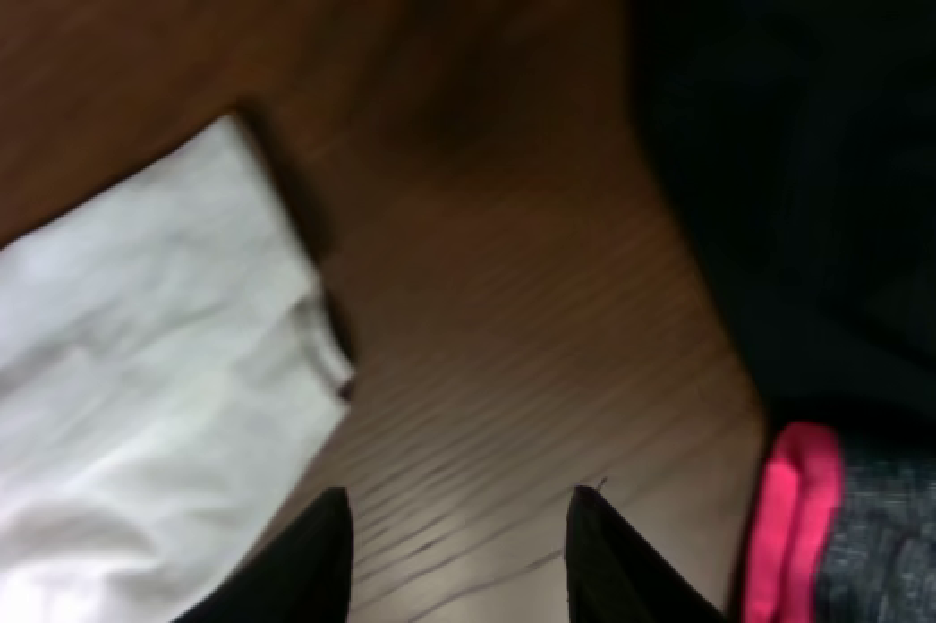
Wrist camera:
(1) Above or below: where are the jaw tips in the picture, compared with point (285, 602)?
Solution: above
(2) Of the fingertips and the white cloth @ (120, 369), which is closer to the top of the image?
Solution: the white cloth @ (120, 369)
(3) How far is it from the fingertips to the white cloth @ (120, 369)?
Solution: around 17.2 centimetres
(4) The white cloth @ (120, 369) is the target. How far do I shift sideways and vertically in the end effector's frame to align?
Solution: left: 12.5 centimetres, down: 3.4 centimetres
